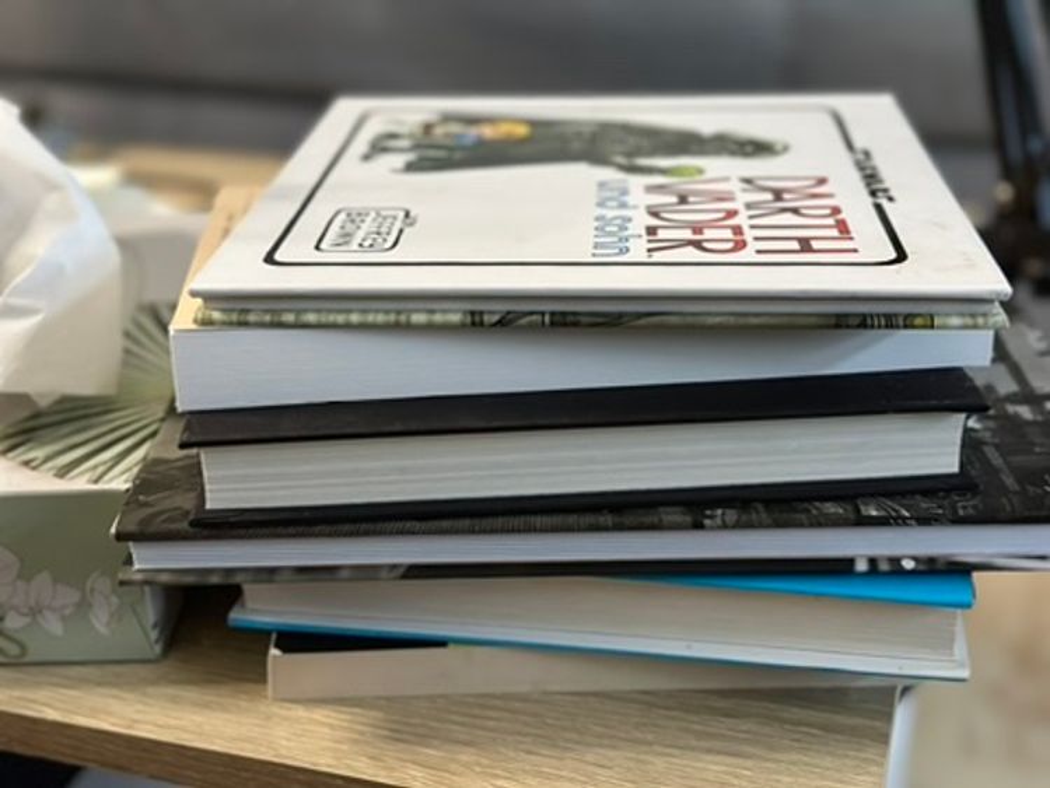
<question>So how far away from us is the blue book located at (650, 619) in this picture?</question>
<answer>~46.1 centimeters.</answer>
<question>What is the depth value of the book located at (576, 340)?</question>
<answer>~43.7 centimeters.</answer>
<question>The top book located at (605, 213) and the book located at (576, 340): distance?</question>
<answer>~4.9 centimeters.</answer>
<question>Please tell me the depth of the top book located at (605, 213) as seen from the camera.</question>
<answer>~47.6 centimeters.</answer>
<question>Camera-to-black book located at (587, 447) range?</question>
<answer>~44.1 centimeters.</answer>
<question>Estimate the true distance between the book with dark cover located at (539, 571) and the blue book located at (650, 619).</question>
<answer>~2.9 centimeters.</answer>
